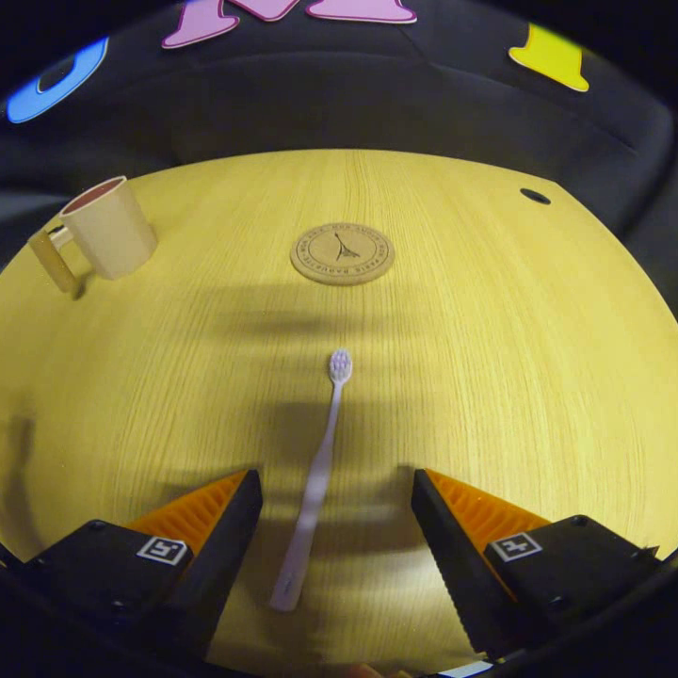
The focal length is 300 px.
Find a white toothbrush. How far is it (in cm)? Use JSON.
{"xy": [303, 535], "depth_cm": 13.7}
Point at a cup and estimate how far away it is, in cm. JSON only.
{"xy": [102, 217], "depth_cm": 19.3}
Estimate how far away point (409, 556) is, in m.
0.13
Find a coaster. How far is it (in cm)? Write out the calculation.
Location: (341, 255)
Edge pixels: (291, 254), (394, 254)
Span in pixels = 394 - 291 = 103 px
Real span: about 9.1 cm
Distance from the camera = focal length * real span / span in pixels = 300 * 9.1 / 103 = 26.5 cm
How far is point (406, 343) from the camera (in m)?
0.20
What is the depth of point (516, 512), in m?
0.09
